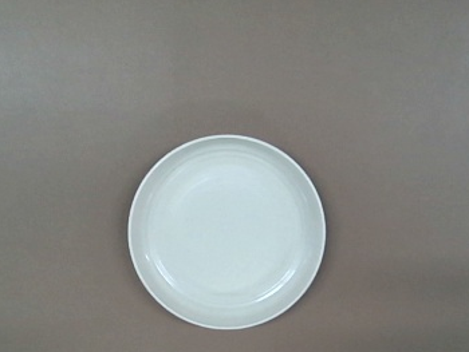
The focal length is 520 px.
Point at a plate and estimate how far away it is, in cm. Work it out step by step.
Location: (225, 214)
Endpoints: (129, 232), (324, 232)
Apparent size = 324 - 129 = 195 px
Real size ≈ 19.7 cm
Depth = focal length · real size / apparent size = 520 · 19.7 / 195 = 52.5 cm
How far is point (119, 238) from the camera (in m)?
0.549
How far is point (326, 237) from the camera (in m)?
0.545
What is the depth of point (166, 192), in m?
0.529
